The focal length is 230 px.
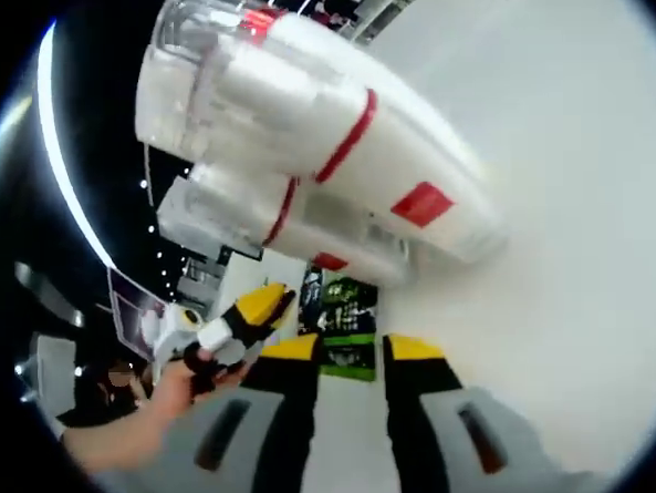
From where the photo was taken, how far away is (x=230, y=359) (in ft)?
0.627

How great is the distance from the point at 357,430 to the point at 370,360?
0.051m

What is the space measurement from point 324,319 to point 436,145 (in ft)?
0.528

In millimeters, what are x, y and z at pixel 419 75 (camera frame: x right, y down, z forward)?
(98, -189, 191)

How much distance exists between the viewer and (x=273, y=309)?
0.668 feet

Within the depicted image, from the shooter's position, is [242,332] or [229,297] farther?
[229,297]

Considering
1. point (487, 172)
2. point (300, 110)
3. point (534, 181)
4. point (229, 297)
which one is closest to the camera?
point (300, 110)

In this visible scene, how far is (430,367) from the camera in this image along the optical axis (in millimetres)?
76

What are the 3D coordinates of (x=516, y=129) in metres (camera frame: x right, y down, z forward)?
(0.100, -0.063, 0.082)

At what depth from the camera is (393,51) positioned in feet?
0.996

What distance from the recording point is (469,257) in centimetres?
8.6

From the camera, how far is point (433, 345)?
97 mm

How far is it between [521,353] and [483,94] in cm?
15.8

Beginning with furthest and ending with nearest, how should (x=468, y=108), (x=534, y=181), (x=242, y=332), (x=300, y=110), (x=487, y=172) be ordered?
(x=242, y=332)
(x=468, y=108)
(x=487, y=172)
(x=534, y=181)
(x=300, y=110)

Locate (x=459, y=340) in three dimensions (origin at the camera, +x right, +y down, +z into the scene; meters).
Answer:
(0.058, 0.043, 0.086)

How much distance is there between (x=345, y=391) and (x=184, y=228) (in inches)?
184.82

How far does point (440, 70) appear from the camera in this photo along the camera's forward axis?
6.22 inches

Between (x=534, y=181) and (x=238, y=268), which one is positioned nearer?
(x=534, y=181)

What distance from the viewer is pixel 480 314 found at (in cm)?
8.1

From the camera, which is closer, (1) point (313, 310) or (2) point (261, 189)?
(2) point (261, 189)

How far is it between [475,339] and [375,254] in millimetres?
62

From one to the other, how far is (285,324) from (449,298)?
21.8cm

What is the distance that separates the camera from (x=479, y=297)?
85 mm
